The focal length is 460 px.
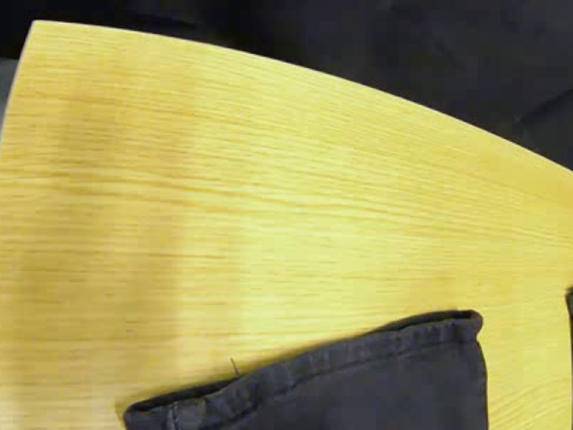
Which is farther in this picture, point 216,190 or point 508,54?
point 508,54

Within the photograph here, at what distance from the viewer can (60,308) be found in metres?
0.126

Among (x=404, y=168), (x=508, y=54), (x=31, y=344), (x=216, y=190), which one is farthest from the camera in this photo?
(x=508, y=54)

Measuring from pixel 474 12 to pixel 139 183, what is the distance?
66.2cm

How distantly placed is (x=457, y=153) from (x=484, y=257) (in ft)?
0.257

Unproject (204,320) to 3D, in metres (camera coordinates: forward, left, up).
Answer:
(0.150, 0.028, -0.041)

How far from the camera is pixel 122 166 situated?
6.15 inches

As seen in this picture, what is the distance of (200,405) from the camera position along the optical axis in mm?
129

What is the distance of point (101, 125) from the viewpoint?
0.518 feet

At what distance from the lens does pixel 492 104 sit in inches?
27.23

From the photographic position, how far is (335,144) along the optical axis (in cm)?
21.9

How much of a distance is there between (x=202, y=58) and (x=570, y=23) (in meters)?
0.638

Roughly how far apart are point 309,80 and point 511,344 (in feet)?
0.686

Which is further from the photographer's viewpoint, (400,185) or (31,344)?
(400,185)

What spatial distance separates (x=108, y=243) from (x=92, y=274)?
1.3 cm

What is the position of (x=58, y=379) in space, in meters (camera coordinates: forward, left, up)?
(0.117, 0.070, -0.055)

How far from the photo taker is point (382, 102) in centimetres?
25.5

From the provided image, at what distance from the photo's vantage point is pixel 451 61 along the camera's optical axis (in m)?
0.677

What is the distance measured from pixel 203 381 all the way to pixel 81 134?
0.109 metres

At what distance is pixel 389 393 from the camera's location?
173mm

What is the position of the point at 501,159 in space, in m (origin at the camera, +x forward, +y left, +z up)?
(0.317, -0.162, 0.052)

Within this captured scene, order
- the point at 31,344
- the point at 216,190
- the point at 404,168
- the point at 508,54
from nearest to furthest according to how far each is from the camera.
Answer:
the point at 31,344, the point at 216,190, the point at 404,168, the point at 508,54

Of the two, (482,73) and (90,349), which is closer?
(90,349)
